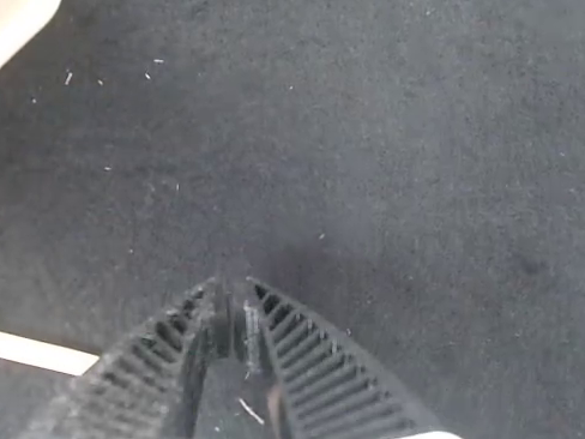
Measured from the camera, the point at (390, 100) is 16.4 centimeters away.
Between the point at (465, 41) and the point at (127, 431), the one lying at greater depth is the point at (465, 41).
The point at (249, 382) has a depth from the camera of 14.3 centimeters.
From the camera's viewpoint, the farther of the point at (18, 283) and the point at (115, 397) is the point at (18, 283).
